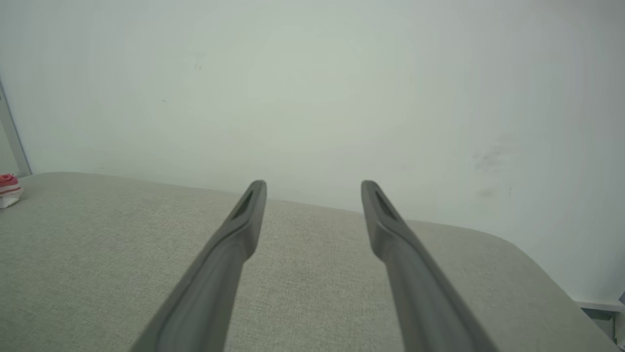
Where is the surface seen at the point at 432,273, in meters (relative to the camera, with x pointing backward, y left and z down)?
(-0.066, -0.034, 0.028)

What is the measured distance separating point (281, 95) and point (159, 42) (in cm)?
33.4

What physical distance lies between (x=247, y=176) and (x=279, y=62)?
1.003ft

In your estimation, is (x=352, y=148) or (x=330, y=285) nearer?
(x=330, y=285)

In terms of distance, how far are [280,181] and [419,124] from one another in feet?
1.243

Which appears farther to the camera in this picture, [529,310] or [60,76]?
[60,76]

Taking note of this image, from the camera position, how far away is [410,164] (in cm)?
59.3

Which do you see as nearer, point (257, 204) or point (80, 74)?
point (257, 204)

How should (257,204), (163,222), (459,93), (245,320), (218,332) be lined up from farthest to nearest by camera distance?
(459,93) > (163,222) > (245,320) > (257,204) > (218,332)

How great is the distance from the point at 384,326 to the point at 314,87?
1.597 feet

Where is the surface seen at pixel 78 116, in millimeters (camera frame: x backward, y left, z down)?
(-684, 698, -172)

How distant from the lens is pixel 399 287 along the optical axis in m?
0.071

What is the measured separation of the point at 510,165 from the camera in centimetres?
55.8

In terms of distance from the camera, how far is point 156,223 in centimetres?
37.6

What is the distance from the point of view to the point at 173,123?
647 millimetres

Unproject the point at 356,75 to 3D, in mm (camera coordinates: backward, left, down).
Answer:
(-542, -102, -226)

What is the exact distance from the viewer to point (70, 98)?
0.668m

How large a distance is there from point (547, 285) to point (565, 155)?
373 millimetres

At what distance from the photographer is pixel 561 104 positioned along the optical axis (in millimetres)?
499

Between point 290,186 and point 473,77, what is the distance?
50.2 centimetres

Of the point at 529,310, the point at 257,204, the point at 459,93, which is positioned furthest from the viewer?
the point at 459,93

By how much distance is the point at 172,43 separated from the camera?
57.5cm

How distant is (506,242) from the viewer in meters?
0.461
